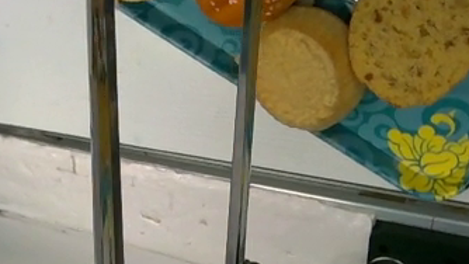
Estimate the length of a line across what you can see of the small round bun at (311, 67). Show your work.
Real span ≈ 6.3 cm
Endpoints: (311, 6), (311, 131)
Span in pixels = 131 - 6 = 125 px
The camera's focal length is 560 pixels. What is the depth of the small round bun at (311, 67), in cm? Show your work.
Depth = focal length × real span / span in pixels = 560 × 6.3 / 125 = 28.2 cm
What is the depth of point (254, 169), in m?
0.384
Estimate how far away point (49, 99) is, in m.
0.434
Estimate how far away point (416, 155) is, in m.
0.313
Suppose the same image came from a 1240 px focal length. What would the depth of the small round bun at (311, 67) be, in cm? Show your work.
Depth = focal length × real span / span in pixels = 1240 × 6.3 / 125 = 62.5 cm
